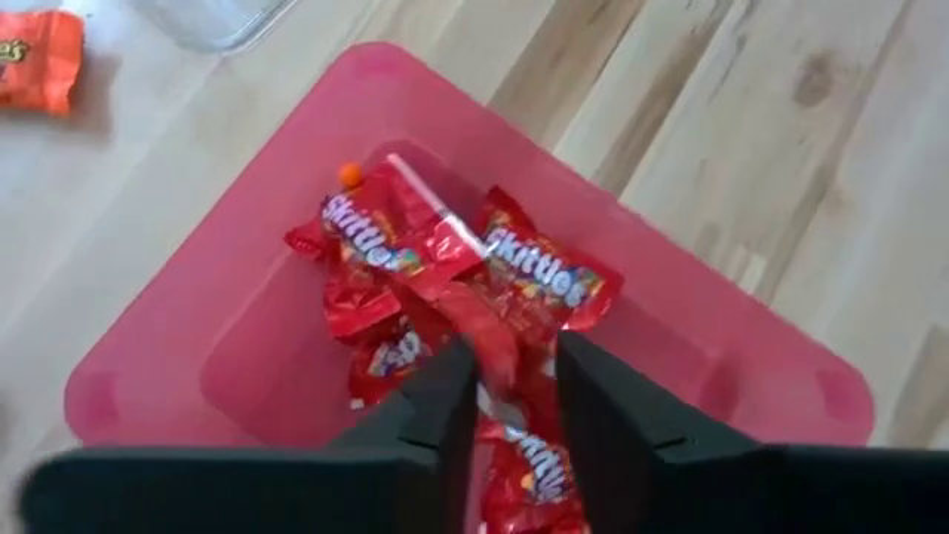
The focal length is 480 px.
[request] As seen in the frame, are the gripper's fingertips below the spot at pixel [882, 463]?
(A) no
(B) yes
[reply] (A)
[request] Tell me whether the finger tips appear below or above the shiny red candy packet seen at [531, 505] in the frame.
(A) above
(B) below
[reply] (A)
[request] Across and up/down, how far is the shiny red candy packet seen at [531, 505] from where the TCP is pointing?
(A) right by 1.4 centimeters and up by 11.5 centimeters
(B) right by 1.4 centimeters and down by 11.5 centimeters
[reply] (B)
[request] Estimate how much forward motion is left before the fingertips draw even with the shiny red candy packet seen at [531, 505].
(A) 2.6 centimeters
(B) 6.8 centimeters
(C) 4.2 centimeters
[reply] (B)
